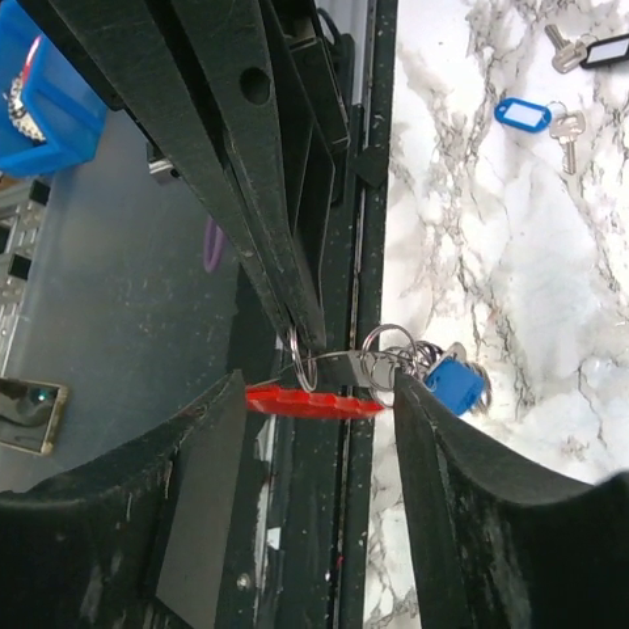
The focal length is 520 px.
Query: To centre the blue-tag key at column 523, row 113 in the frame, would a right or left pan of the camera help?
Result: right
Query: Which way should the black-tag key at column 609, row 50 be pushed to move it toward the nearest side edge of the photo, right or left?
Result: right
